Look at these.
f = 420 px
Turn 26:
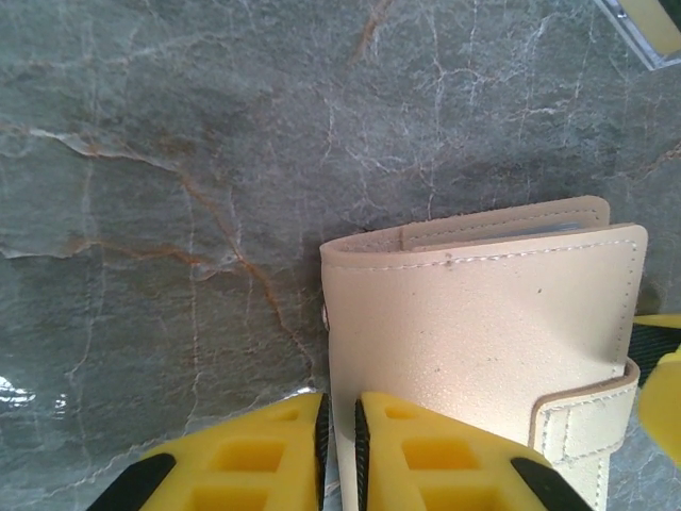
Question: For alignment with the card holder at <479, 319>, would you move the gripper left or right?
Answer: right

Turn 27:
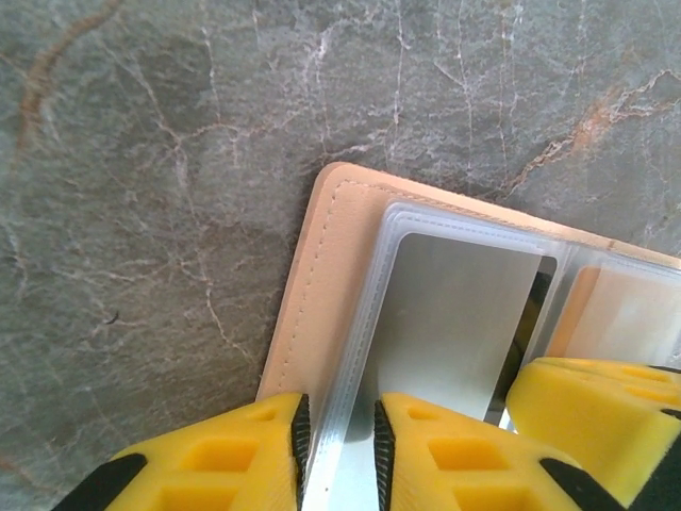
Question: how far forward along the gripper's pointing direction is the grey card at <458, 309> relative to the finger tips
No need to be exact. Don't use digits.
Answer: two centimetres

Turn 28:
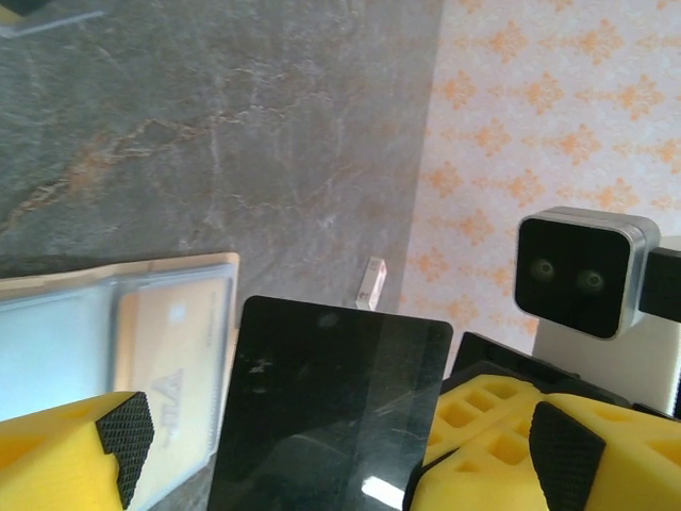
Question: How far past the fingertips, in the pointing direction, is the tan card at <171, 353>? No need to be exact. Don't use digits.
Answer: six centimetres

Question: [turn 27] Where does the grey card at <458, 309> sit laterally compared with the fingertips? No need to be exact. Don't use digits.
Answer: three centimetres to the right

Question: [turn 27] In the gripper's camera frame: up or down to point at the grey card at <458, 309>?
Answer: up

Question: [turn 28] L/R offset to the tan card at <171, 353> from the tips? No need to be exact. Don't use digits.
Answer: seven centimetres to the left

